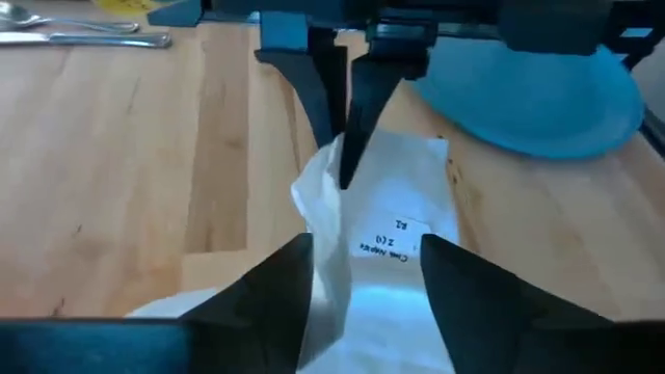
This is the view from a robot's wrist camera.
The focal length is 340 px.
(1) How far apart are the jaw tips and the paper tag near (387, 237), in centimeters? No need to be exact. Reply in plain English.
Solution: The paper tag near (387, 237) is located 13 cm from the end effector's fingertips.
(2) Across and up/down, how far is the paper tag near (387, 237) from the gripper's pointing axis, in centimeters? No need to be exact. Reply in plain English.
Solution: The alignment correction needed for the paper tag near (387, 237) in the tool frame is 3 cm right and 6 cm down.
